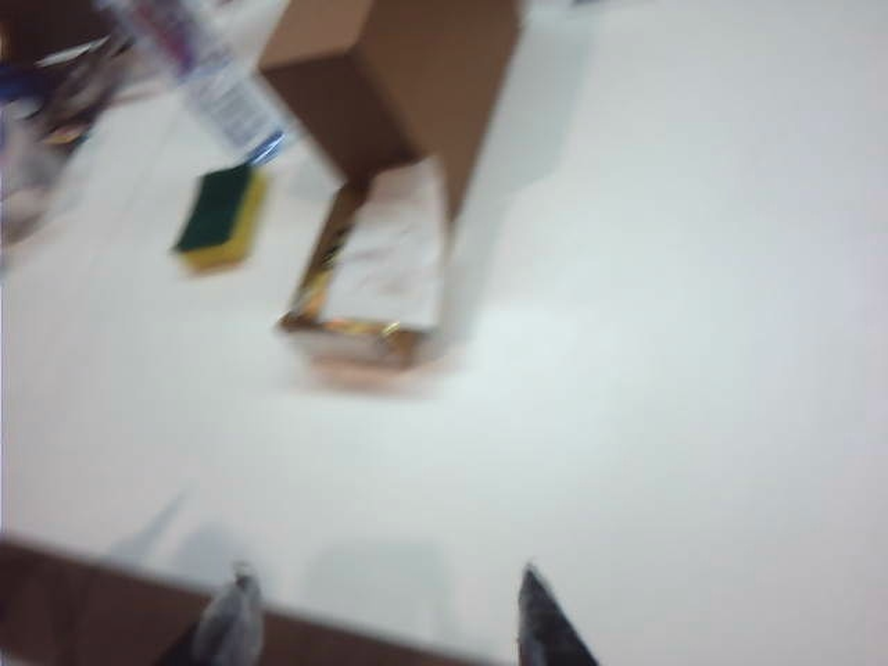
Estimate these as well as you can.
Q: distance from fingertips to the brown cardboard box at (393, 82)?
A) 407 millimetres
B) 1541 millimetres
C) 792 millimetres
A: A
